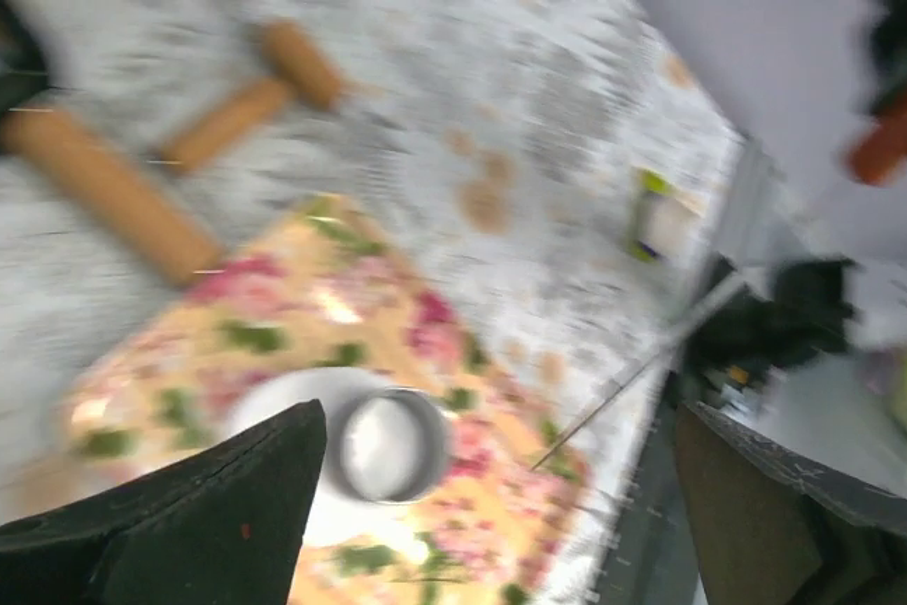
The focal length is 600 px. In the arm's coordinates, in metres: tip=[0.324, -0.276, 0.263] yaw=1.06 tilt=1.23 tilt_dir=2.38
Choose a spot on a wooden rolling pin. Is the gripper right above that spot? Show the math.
Wooden rolling pin: pixel (104, 182)
Going straight down, the gripper lands at: (260, 474)
Error right in the image ≈ -0.099 m
Error up in the image ≈ 0.140 m
Image right, in the arm's axes = (cos(yaw), sin(yaw)) = (cos(1.06), sin(1.06)) = (0.489, 0.872)
Image up, in the arm's axes = (-sin(yaw), cos(yaw)) = (-0.872, 0.489)
Move = error right * image right + error up * image up = -0.099 * (0.489, 0.872) + 0.140 * (-0.872, 0.489) = (-0.170, -0.018) m
Goal = tip + move = (0.324, -0.276) + (-0.170, -0.018) = (0.154, -0.294) m
Length of the move = sqrt((-0.170)^2 + (-0.018)^2) = 0.171 m
Lined up (within 0.02 m)? 0.171 >= 0.02, so no
